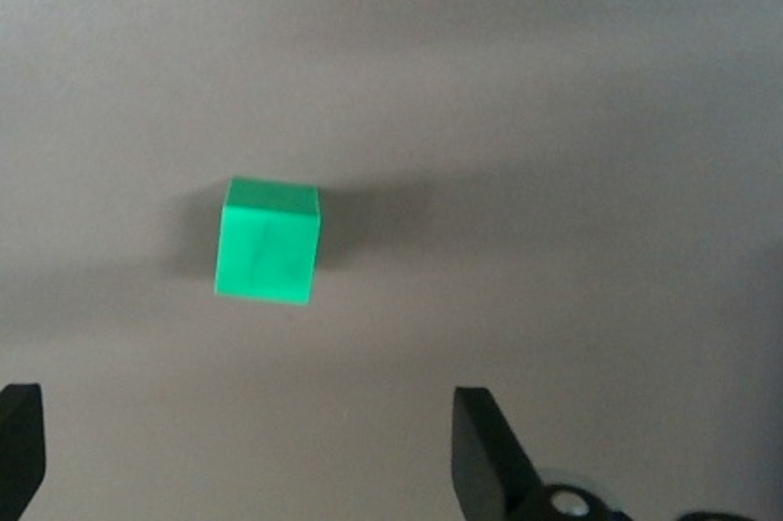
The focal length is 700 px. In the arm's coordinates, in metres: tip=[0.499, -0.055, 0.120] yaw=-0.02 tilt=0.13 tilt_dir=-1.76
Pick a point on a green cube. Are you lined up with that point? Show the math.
Green cube: at (270, 227)
Going straight down, the gripper lands at: (268, 294)
Error right in the picture ≈ 0.002 m
Error up in the picture ≈ 0.024 m
Picture right, in the arm's axes = (cos(yaw), sin(yaw)) = (cos(-0.02), sin(-0.02)) = (1.000, -0.020)
Picture up, in the arm's axes = (-sin(yaw), cos(yaw)) = (0.020, 1.000)
Move = error right · picture right + error up · picture up = 0.002 · (1.000, -0.020) + 0.024 · (0.020, 1.000) = (0.002, 0.024) m
Goal = tip + move = (0.499, -0.055) + (0.002, 0.024) = (0.501, -0.031) m
Distance to move = √(0.002² + 0.024²) = 0.024 m
Lined up (within 0.02 m)? 0.024 ≥ 0.02, so no
